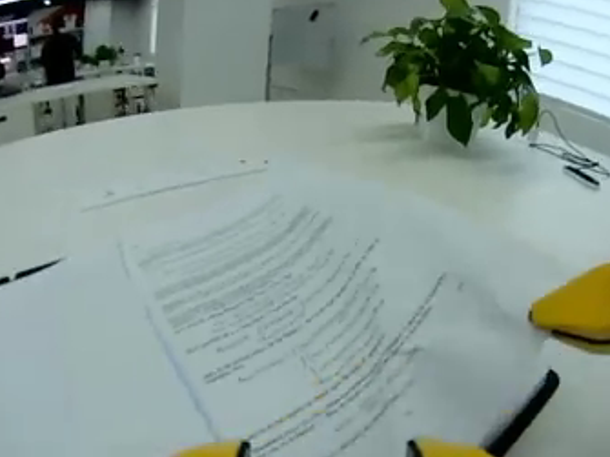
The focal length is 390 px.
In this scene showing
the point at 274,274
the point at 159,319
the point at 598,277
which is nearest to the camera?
the point at 598,277

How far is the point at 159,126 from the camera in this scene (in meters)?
0.792

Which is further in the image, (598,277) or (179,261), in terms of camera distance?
(179,261)

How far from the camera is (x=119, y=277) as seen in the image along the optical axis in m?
0.264

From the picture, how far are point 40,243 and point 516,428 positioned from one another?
0.423 m

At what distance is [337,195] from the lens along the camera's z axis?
16.52 inches

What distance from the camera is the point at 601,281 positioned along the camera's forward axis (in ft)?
0.356

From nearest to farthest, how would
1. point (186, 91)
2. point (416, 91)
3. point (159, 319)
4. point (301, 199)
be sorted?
1. point (159, 319)
2. point (301, 199)
3. point (416, 91)
4. point (186, 91)

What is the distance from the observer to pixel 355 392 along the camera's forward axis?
183 millimetres

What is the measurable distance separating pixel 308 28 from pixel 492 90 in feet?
9.435

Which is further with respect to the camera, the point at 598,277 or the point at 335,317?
the point at 335,317

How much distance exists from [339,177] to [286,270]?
0.755 feet

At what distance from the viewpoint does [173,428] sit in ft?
0.515

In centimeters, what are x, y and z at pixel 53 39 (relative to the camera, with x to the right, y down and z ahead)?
(-272.6, -211.2, 311.4)

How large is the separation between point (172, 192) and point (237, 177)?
9.1 cm

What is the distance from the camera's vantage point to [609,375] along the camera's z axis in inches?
7.81

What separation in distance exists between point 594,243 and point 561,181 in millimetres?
344

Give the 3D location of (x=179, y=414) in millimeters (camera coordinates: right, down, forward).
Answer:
(-63, 89, 165)

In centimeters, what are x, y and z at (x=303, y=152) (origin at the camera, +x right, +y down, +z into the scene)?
(-0.4, -12.7, 62.5)

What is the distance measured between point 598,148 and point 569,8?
877mm

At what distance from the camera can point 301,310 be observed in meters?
0.243

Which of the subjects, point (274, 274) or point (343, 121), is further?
point (343, 121)

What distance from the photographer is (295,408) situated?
17.3 cm
